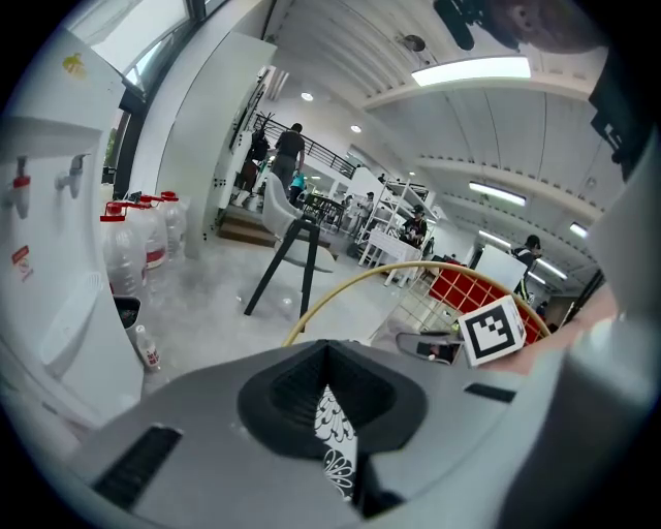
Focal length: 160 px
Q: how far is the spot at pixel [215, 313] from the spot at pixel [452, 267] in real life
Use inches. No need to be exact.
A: approx. 40 inches
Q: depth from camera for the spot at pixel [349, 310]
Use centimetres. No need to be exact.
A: approx. 137 centimetres
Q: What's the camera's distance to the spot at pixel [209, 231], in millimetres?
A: approx. 1280 millimetres
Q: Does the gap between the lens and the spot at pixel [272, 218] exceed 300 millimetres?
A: yes
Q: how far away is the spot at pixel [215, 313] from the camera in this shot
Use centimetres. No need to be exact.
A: approx. 73 centimetres
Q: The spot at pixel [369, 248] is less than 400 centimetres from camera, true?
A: yes
